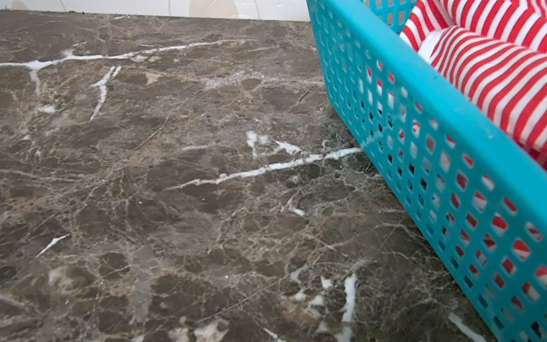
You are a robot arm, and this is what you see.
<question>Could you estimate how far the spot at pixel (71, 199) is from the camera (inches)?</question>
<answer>9.1 inches</answer>
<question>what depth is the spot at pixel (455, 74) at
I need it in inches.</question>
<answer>7.4 inches</answer>
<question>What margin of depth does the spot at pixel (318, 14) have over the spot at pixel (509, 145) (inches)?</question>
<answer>4.8 inches</answer>
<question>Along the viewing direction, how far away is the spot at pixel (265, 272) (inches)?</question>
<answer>7.3 inches</answer>
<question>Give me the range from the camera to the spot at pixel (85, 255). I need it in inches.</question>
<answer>8.0 inches</answer>
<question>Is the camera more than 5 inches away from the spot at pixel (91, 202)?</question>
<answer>yes</answer>
